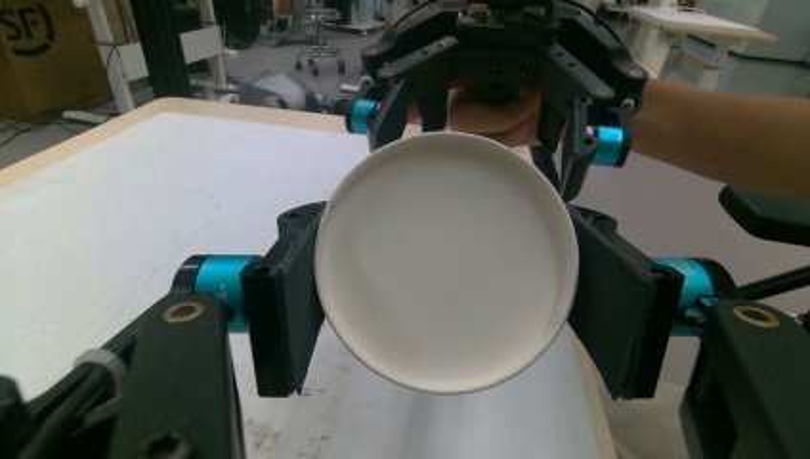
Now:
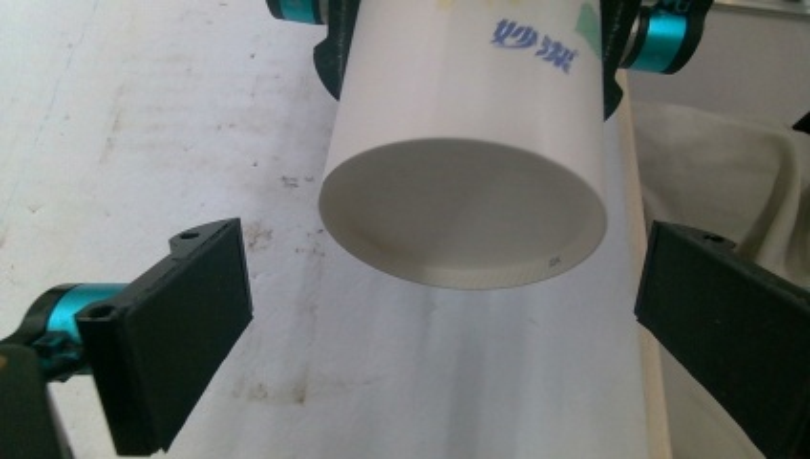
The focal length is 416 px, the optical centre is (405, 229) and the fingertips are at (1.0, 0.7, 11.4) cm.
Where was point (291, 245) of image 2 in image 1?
[294, 449]
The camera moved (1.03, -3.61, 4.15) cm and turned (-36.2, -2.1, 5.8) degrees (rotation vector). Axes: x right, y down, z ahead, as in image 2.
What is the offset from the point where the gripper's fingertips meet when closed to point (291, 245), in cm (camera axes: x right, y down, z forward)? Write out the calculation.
In image 1: (294, 449)
Lens distortion: small
Without the rotation = (294, 449) rotated by (36.2, 2.1, -5.8) degrees = (329, 176)
Shift in y = 176 - 245 = -69 px
Pixels from centre = 176 - 229 = -53 px
Depth = (focal length * move down - pixels from centre * move ahead) / shift = (416 * (-3.61) - (-53) * 4.15) / (-69) = (-1501.76 - (-219.95)) / (-69) = -1281.81 / (-69) = 18.6 cm
Right of the camera = (x - centre x) * depth / focal length = (291 - 405) * 18.6 / 416 = -5.1 cm
Down from the camera = (y - centre y) * depth / focal length = (245 - 229) * 18.6 / 416 = 0.7 cm
Offset = (right, down, depth) - fingertips = (-5.1, 0.7, 18.6) - (1.0, 0.7, 11.4) = (-6.1, 0.0, 7.2) cm
Between the fingers? no
